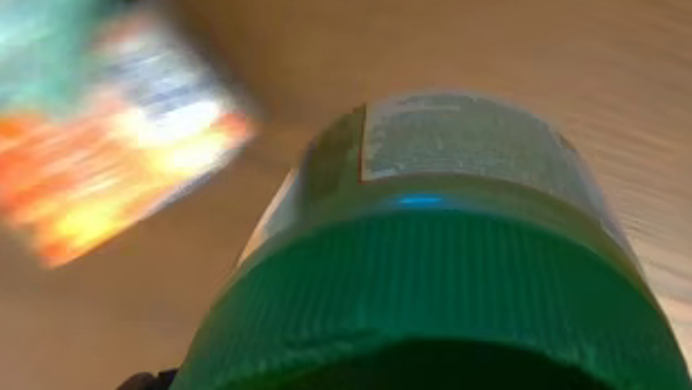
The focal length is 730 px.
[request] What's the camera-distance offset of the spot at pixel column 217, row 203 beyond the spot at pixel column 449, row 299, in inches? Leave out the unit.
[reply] 7.7
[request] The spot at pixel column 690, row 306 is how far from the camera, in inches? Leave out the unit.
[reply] 10.8
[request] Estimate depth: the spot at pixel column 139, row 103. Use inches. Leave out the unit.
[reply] 8.9
